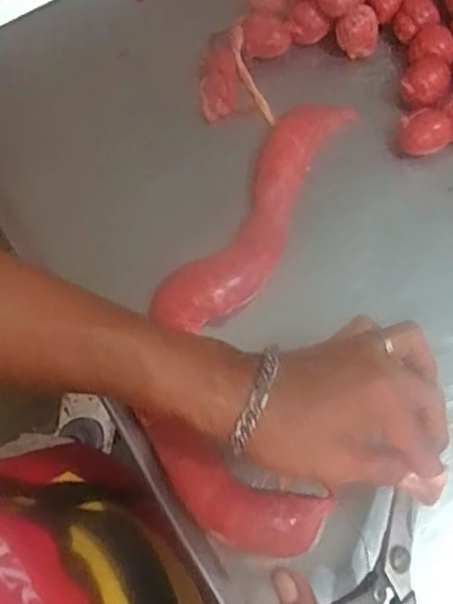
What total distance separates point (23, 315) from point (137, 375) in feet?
0.21

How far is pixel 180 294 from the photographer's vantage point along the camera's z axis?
460mm

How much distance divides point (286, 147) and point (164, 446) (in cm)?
24.5

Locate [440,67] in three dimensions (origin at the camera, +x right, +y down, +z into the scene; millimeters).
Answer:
(173, -189, 509)

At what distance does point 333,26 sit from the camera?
534 mm

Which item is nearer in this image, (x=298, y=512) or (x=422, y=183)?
(x=298, y=512)

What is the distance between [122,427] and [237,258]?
14.5 cm

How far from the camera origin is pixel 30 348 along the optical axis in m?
0.33

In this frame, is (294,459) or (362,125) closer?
(294,459)

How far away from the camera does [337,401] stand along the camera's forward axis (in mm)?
324

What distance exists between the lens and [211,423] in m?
0.33

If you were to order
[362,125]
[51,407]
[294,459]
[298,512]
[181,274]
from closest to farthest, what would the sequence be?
1. [294,459]
2. [298,512]
3. [181,274]
4. [362,125]
5. [51,407]

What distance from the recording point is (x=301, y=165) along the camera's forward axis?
1.650 ft

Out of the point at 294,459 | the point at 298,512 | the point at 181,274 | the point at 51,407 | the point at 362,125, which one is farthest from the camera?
the point at 51,407

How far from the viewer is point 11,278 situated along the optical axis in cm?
33.0

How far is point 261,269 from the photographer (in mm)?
475

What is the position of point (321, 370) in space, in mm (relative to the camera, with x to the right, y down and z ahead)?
(49, 36, 334)

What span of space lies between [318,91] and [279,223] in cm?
15.7

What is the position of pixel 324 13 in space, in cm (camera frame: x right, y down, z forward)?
(8.1, -24.1, 52.3)

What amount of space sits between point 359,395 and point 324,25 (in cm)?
35.1

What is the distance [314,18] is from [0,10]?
283 mm

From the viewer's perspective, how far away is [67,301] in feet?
1.09
